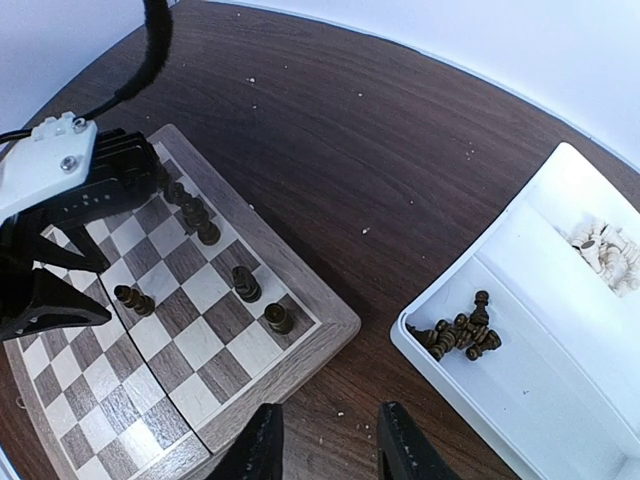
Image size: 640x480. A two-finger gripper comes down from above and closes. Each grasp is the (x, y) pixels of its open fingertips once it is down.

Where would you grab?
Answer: [[182, 237], [223, 208]]

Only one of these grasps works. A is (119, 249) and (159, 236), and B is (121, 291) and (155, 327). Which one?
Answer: B

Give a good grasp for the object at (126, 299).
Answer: [[121, 324], [161, 283]]

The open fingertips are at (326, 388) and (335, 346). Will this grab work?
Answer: No

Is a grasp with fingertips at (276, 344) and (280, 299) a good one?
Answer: Yes

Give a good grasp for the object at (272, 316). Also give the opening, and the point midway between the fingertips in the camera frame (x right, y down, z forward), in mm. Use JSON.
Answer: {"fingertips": [[257, 338], [302, 307]], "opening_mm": 37, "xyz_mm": [-30, 59, 225]}

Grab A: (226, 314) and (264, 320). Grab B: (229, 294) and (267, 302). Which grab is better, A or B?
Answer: B

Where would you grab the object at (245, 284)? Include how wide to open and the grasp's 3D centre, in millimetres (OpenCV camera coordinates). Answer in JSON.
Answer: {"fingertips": [[228, 284], [274, 294]], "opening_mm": 35, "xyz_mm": [-52, 37, 235]}

